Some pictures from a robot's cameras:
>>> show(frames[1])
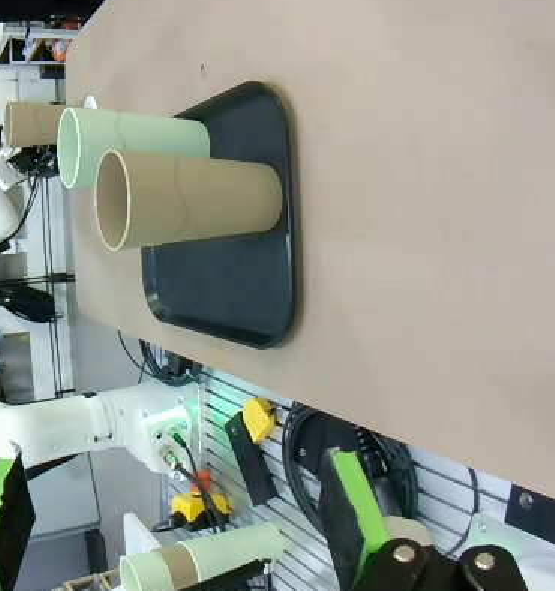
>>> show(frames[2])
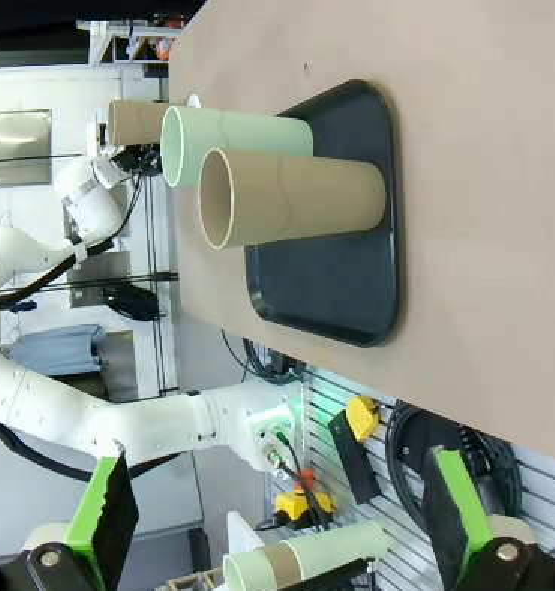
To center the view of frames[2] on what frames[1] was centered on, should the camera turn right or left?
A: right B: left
A
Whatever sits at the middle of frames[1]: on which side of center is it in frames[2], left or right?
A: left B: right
B
